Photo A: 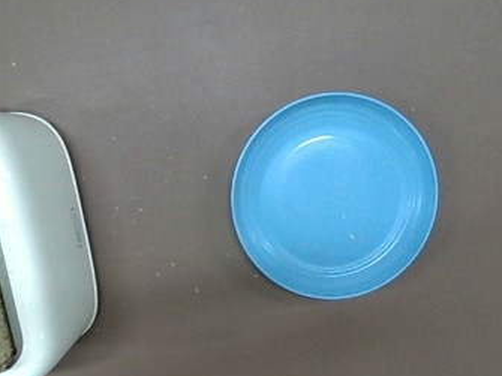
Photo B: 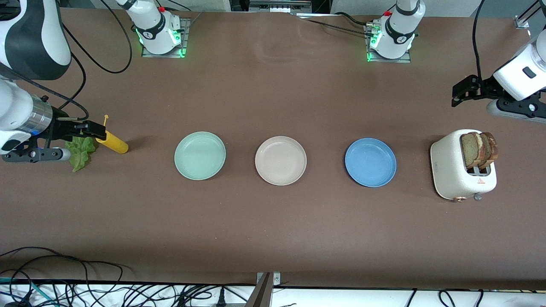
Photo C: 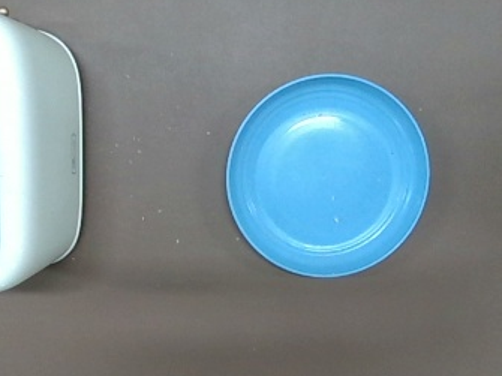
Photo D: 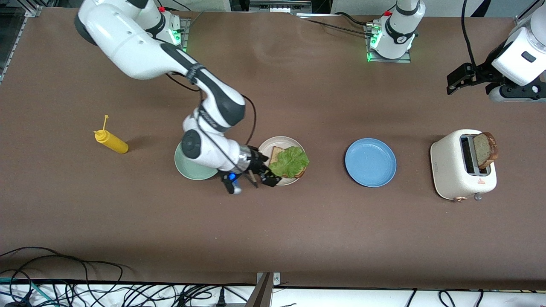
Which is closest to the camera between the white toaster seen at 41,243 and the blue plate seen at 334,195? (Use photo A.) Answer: It looks like the white toaster is nearer.
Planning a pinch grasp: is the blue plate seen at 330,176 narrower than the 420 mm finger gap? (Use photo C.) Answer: Yes.
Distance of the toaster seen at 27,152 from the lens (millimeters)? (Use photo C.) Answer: Maybe 443 mm.
